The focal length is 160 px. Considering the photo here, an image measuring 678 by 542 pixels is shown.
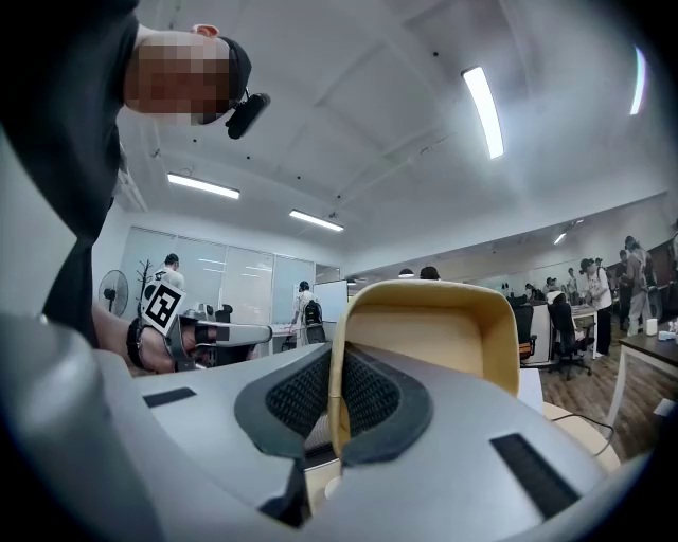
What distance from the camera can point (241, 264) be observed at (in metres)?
3.327

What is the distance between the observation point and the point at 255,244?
11.765ft

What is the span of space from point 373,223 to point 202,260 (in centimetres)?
427.1

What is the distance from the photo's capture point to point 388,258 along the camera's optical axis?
151.80 inches

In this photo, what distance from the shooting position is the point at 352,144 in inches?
94.78

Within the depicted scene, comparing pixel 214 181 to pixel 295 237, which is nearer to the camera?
pixel 214 181

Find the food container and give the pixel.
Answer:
(424, 329)

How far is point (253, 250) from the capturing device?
352.7cm

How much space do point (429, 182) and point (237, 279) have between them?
15.661ft

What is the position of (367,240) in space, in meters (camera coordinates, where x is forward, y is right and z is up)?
(4.413, 0.754, 0.747)

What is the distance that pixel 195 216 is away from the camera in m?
2.796

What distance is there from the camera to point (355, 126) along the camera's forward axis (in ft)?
6.798

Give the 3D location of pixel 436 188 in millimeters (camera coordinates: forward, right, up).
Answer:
(3060, 2159, 1754)

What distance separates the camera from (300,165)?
9.314ft

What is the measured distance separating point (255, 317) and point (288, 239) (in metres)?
2.098

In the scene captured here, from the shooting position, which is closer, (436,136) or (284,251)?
(436,136)

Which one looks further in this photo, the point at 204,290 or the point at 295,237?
the point at 295,237

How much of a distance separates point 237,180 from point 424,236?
13.843 feet
